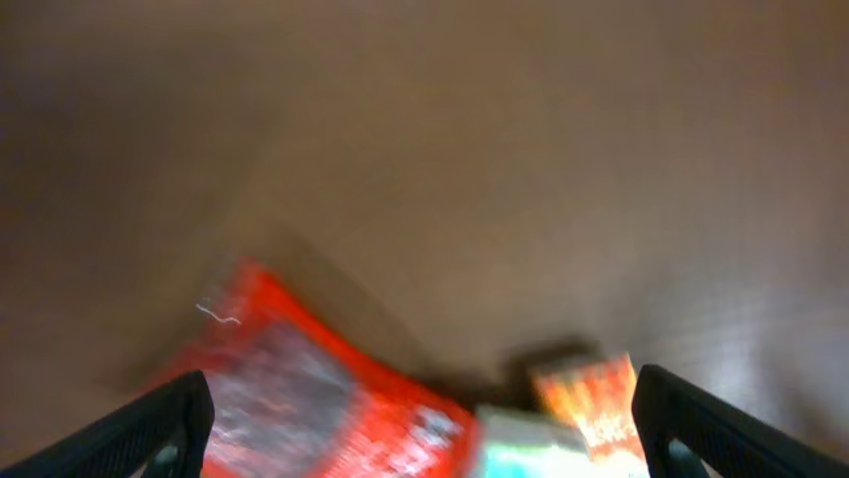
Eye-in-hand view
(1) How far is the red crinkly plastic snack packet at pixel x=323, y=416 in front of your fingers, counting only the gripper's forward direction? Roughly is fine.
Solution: 11 cm
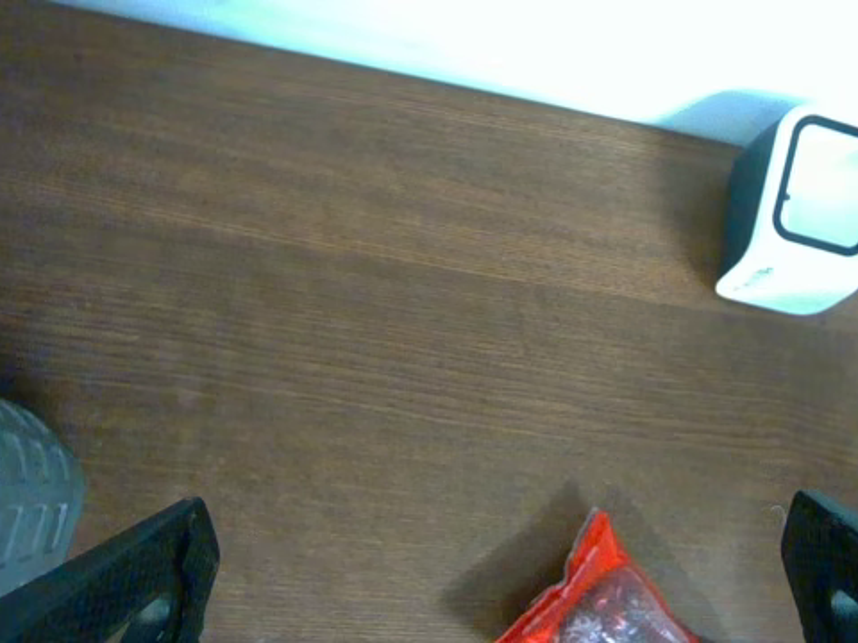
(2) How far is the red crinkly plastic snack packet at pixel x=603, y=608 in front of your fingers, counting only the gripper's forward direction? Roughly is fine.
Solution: 15 cm
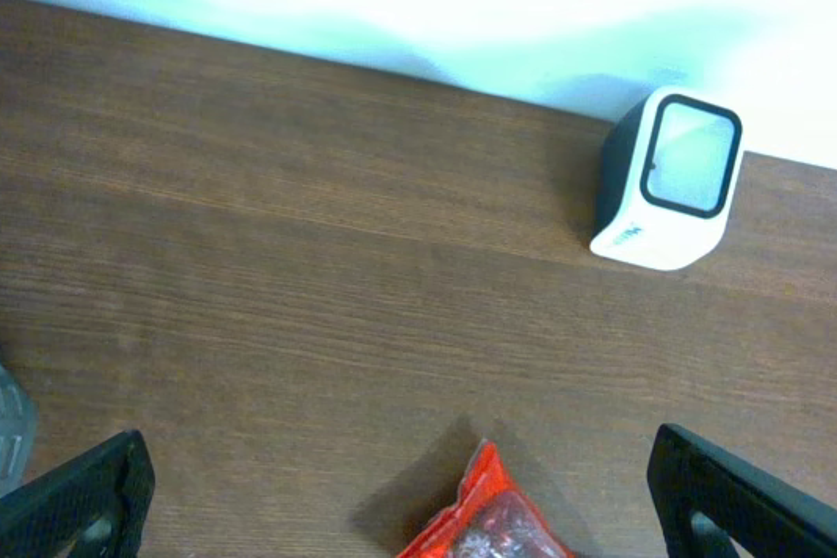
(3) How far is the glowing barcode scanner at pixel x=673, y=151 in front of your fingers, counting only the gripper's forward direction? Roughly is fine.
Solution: 32 cm
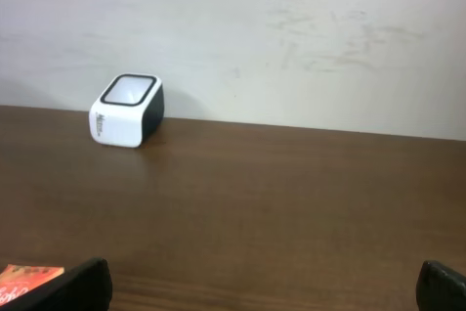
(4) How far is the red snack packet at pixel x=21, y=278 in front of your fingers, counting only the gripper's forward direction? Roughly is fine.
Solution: 12 cm
